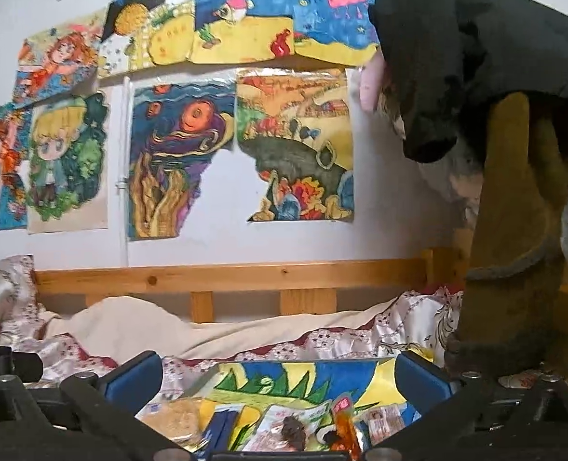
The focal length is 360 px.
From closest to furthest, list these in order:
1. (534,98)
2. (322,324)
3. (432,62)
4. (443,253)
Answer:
1. (534,98)
2. (432,62)
3. (322,324)
4. (443,253)

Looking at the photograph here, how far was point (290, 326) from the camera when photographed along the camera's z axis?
0.67 m

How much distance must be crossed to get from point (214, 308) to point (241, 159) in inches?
13.09

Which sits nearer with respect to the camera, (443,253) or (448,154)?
(448,154)

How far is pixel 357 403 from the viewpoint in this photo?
0.44 metres

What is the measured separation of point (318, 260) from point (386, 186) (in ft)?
0.77

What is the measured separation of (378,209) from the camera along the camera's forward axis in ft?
2.63

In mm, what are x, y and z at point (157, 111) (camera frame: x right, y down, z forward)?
(-297, -289, 793)

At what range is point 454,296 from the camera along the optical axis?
568mm

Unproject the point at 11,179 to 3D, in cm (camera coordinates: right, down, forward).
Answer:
(-74.9, -16.4, 78.5)

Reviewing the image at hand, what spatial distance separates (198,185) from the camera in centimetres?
79.7

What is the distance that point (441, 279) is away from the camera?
712 millimetres

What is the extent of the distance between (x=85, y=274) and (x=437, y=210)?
828 millimetres

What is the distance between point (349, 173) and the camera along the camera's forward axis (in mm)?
801

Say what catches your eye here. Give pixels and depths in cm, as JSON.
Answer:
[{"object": "orange-red wrapper", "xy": [342, 427], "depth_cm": 33.5}, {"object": "printed label", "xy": [385, 419], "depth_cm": 34.0}]

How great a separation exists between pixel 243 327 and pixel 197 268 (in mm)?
161

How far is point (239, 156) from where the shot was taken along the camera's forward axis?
79.9 cm

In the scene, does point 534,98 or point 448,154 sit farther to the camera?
point 448,154
